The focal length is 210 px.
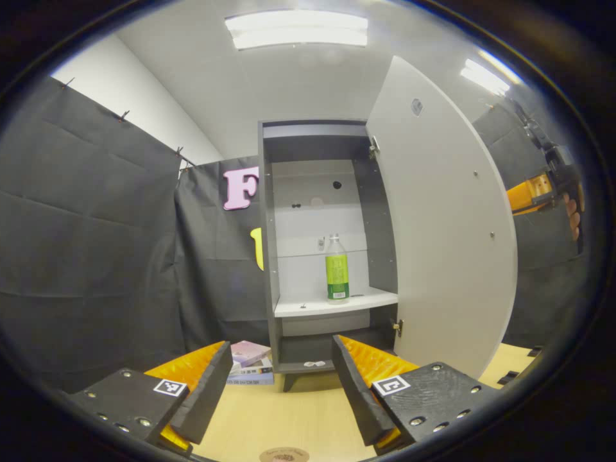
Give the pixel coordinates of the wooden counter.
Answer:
(285, 423)

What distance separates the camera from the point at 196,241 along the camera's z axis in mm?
1153

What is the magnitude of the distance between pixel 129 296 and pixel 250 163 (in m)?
1.324

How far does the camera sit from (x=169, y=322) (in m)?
0.879

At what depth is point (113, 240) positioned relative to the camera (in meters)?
0.646

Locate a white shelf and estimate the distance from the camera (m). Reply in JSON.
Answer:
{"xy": [336, 303], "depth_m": 0.569}

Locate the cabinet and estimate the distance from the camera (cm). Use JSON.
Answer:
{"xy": [316, 212], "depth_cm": 88.7}

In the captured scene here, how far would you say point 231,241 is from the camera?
118.7 centimetres

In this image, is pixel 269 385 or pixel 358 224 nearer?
pixel 269 385

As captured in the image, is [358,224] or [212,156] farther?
[212,156]

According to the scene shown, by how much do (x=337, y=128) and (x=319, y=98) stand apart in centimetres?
234.6

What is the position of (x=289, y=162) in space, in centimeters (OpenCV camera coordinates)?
(-8.0, -37.2, 93.1)

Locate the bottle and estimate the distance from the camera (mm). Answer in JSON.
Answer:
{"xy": [337, 269], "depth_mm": 578}

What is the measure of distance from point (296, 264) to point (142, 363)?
3.302 feet

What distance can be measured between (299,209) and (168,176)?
3.539 feet

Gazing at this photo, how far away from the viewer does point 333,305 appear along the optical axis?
56.6 centimetres

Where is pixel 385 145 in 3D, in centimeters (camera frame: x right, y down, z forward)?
(25.1, -29.9, 55.9)

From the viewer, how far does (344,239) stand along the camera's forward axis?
869 millimetres

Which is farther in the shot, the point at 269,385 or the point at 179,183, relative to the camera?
the point at 179,183

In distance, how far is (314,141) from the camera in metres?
0.706

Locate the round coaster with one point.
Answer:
[285,454]

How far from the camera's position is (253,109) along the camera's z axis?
93.64 inches
